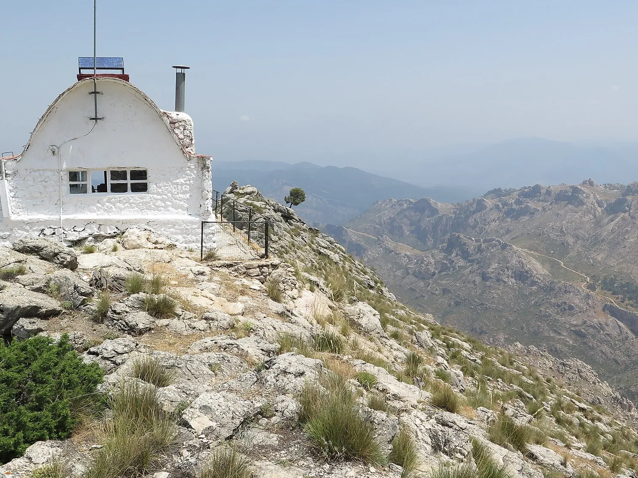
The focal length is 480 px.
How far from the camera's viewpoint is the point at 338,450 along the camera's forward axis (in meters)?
6.27

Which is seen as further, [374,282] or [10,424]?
[374,282]

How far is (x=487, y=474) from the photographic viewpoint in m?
7.11

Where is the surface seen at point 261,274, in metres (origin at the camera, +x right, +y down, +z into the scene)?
(-1.87, 1.15, 16.03)

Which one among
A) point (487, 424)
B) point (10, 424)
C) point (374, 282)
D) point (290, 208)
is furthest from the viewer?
point (290, 208)

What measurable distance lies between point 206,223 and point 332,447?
1390 cm

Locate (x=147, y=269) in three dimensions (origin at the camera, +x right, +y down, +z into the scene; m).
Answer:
(-5.35, 0.94, 15.30)

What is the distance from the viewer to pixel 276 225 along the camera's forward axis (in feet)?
102

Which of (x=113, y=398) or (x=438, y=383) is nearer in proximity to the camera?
(x=113, y=398)

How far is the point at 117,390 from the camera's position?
7058 millimetres

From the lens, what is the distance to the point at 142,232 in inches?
747

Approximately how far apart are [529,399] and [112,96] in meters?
19.5

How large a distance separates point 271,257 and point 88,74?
1060 centimetres

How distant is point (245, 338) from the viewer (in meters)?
10.2

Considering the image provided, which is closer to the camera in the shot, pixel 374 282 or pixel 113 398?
pixel 113 398

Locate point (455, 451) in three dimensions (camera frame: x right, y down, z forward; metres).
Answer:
(2.24, 3.47, 7.89)

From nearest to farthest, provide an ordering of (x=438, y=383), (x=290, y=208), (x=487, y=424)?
(x=487, y=424), (x=438, y=383), (x=290, y=208)

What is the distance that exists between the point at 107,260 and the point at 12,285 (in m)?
4.71

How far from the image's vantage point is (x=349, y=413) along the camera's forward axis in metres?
6.51

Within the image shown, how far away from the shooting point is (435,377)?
14.3 m

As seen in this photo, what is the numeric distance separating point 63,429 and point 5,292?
191 inches

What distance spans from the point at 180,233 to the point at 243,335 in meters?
9.78

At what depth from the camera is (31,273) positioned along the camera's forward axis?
11820mm
